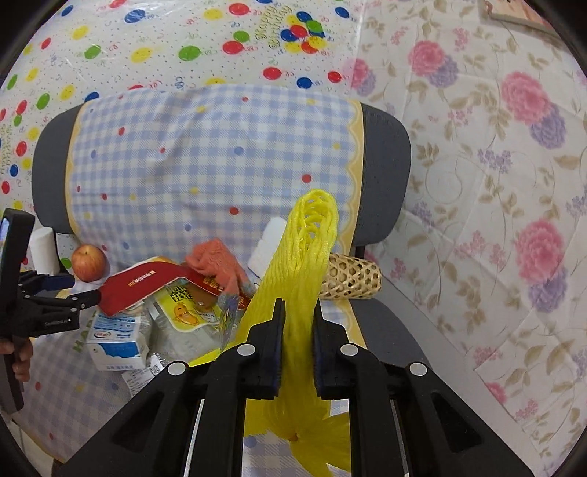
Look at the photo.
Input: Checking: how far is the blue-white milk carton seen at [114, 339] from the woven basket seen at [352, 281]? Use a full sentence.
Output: In the real scene, the blue-white milk carton seen at [114, 339] and the woven basket seen at [352, 281] are separated by 34.7cm, point to point.
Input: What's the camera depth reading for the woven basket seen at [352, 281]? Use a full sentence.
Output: Looking through the camera, the woven basket seen at [352, 281] is about 36.3cm away.
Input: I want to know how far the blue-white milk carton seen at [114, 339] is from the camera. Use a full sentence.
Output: Seen from the camera, the blue-white milk carton seen at [114, 339] lies at a depth of 16.3cm.
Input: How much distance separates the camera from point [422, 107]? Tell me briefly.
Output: Looking through the camera, point [422, 107] is about 37.6cm away.
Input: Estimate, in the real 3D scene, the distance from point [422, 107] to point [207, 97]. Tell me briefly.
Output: A string stretched from point [422, 107] to point [207, 97] would measure 44.7cm.
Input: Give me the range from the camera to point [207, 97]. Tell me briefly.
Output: The z-distance from the camera to point [207, 97] is 29.1cm.
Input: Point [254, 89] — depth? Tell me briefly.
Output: The distance between the lens and point [254, 89] is 30.8cm.
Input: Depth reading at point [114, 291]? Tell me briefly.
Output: The camera sees point [114, 291] at a depth of 21.7cm.
